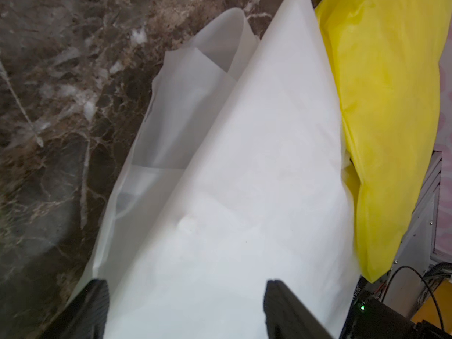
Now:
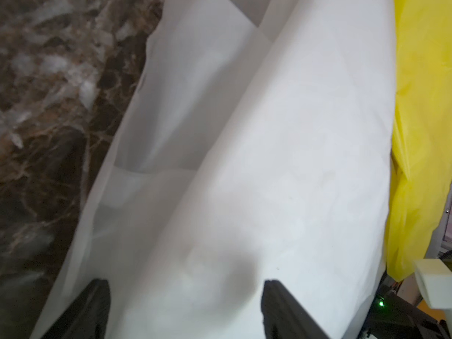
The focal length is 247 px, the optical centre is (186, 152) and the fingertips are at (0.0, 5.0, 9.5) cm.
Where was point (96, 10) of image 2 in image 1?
[96, 54]
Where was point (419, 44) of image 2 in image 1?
[360, 72]
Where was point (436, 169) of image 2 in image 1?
[396, 176]
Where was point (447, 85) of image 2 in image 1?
[394, 105]
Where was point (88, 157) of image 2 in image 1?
[88, 155]
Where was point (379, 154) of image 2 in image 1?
[328, 159]
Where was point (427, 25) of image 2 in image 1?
[365, 59]
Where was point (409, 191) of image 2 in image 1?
[370, 195]
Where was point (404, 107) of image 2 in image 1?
[352, 122]
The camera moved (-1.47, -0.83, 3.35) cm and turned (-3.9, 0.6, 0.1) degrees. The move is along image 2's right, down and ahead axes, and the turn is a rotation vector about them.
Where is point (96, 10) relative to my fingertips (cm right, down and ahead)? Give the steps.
Match in image 1: (96, 54)
Lens distortion: small
Corrected for the turn = (96, 54) rotated by (3.9, -0.6, -0.1) degrees = (90, 34)
Parallax in y = 34 - 10 = 24 px
Pixels from centre = 34 - 152 = -118 px
Depth = (focal length * move down - pixels from centre * move ahead) / parallax = (247 * (-0.83) - (-118) * 3.35) / 24 = (-205.01 - (-395.3)) / 24 = 190.29 / 24 = 7.9 cm
Right of the camera ~ -2.9 cm
Down from the camera ~ -4.3 cm
From the fingertips = (right, down, depth) - fingertips = (-2.9, -4.3, 7.9) - (0.0, 5.0, 9.5) = (-2.9, -9.3, -1.6) cm
Between the fingers? no
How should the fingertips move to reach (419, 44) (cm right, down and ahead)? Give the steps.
Match in image 1: (360, 72)
Lens distortion: small
Corrected for the turn = (360, 72) rotated by (3.9, -0.6, -0.1) degrees = (360, 53)
Parallax in x = 360 - 419 = -59 px
Pixels from centre = 360 - 186 = 174 px
Depth = (focal length * move right - pixels from centre * move ahead) / parallax = (247 * (-1.47) - 174 * 3.35) / (-59) = (-363.09 - 582.9) / (-59) = -945.99 / (-59) = 16.0 cm
Right of the camera ~ 15.1 cm
Down from the camera ~ -6.6 cm
From the fingertips = (right, down, depth) - fingertips = (15.1, -6.6, 16.0) - (0.0, 5.0, 9.5) = (15.1, -11.6, 6.5) cm
Between the fingers? no
